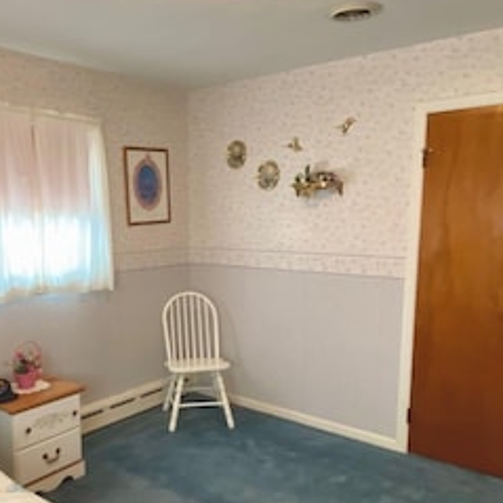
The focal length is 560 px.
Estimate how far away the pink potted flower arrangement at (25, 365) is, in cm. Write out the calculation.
Edge pixels: (26, 344), (28, 392)
True size ≈ 26.7 cm
Size in pixels = sqrt((28 - 26)^2 + (392 - 344)^2) = 48 px
Depth = focal length * true size / size in pixels = 560 * 26.7 / 48 = 311.5 cm
